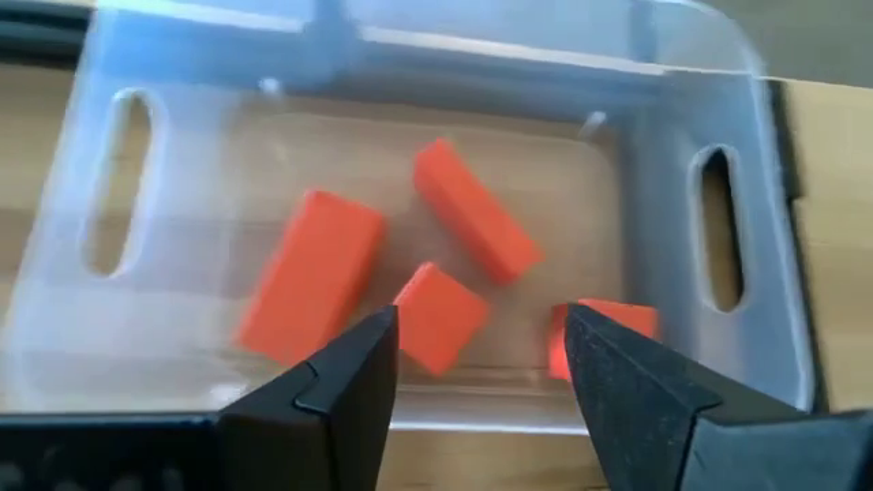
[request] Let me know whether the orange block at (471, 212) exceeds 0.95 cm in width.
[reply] Yep
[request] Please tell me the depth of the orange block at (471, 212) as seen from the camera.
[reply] Around 6.8 in
